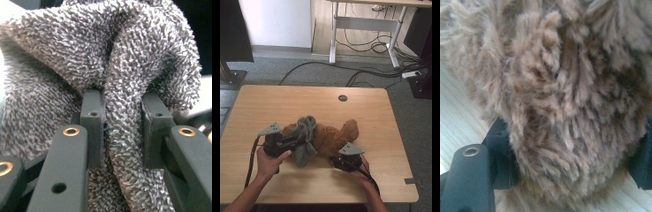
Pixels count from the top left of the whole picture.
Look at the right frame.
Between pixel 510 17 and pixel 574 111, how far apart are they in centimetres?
3.8

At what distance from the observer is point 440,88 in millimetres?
156

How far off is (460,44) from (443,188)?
53 mm

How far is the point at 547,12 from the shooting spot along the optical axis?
60 millimetres

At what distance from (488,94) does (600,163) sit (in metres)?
0.05

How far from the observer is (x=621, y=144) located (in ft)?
0.24

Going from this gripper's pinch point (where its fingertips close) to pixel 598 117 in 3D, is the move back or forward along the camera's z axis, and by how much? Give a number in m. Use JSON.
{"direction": "back", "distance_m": 0.044}

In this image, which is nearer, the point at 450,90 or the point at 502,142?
the point at 502,142

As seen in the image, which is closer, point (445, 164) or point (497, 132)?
point (497, 132)

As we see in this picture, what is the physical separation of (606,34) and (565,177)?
0.05 m

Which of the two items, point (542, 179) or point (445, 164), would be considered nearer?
point (542, 179)

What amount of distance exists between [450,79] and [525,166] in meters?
0.12

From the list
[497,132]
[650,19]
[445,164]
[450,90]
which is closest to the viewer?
[650,19]

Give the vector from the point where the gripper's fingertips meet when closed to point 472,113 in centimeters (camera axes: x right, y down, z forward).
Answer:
(-6.7, -0.1, 3.0)

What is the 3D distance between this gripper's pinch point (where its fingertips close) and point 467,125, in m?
0.07

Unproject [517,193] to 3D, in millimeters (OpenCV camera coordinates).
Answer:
(-13, 38, 85)

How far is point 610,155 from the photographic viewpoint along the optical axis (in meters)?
0.07

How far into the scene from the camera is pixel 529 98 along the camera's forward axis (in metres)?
0.07

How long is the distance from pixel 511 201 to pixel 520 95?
0.169 feet

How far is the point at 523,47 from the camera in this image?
0.06 metres

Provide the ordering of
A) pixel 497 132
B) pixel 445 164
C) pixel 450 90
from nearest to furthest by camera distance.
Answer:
1. pixel 497 132
2. pixel 445 164
3. pixel 450 90

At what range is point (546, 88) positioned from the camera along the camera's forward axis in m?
0.07

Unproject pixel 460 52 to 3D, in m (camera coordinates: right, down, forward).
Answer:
(-0.034, -0.022, 0.079)

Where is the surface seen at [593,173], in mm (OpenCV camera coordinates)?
(19, 26, 74)

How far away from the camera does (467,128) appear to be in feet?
0.44

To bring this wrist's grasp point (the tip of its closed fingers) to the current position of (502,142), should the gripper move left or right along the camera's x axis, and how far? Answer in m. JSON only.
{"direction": "left", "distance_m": 0.030}

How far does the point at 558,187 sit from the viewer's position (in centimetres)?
7.6
